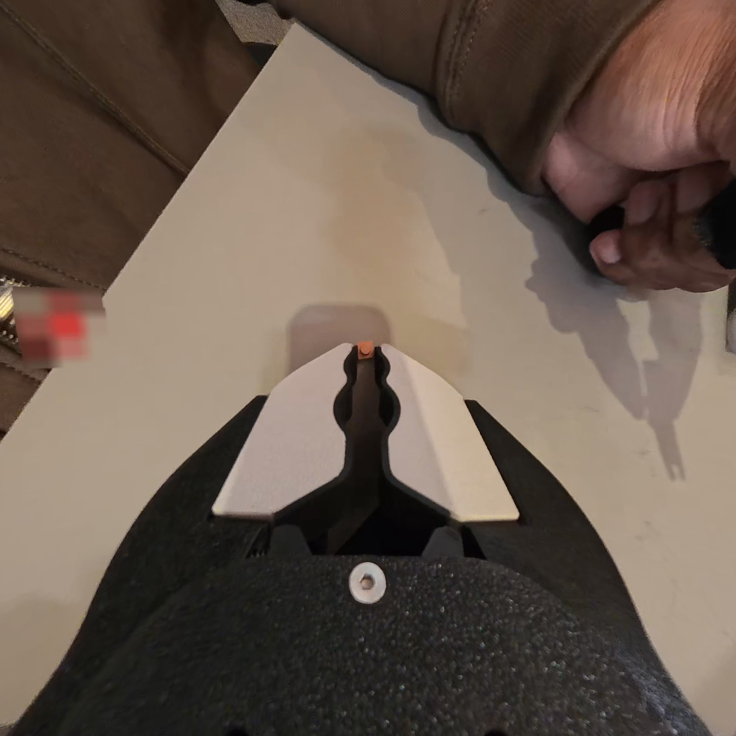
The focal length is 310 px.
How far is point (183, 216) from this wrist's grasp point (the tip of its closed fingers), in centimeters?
11.5

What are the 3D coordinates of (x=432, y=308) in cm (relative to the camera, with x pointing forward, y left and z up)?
(15.5, -3.3, 3.0)

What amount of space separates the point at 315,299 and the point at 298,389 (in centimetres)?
6.8

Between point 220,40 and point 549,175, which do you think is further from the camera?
point 220,40

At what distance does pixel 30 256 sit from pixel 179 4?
15.0 centimetres

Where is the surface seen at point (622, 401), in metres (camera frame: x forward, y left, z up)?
(0.152, -0.126, -0.016)

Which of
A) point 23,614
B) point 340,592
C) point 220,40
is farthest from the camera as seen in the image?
point 220,40

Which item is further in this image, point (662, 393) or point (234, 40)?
point (234, 40)

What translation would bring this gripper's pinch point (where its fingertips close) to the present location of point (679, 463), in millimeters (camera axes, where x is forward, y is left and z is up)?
(4, -150, -54)

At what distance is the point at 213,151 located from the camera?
163mm

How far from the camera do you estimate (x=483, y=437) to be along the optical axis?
83 millimetres

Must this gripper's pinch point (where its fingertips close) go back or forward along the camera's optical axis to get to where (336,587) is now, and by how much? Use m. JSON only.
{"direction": "back", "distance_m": 0.095}

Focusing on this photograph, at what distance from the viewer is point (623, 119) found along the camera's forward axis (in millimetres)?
102

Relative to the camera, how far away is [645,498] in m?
0.144

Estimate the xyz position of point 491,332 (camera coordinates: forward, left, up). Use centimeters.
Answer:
(15.5, -6.2, 1.8)

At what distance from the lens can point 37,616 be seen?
120 mm

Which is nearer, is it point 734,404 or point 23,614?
point 23,614

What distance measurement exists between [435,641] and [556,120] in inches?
6.73

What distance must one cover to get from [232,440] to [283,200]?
13.4cm

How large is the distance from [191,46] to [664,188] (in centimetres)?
23.9

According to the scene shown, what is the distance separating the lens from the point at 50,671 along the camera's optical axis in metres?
0.117

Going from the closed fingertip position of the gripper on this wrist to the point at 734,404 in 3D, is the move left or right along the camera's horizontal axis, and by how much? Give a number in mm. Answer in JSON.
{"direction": "right", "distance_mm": 185}

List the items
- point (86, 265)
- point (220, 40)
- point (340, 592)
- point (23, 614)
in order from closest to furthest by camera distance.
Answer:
1. point (340, 592)
2. point (23, 614)
3. point (86, 265)
4. point (220, 40)

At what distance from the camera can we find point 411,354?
0.494 ft

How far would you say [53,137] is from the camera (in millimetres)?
132

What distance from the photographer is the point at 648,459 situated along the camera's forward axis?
14.8cm

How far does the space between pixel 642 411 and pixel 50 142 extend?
0.972 feet
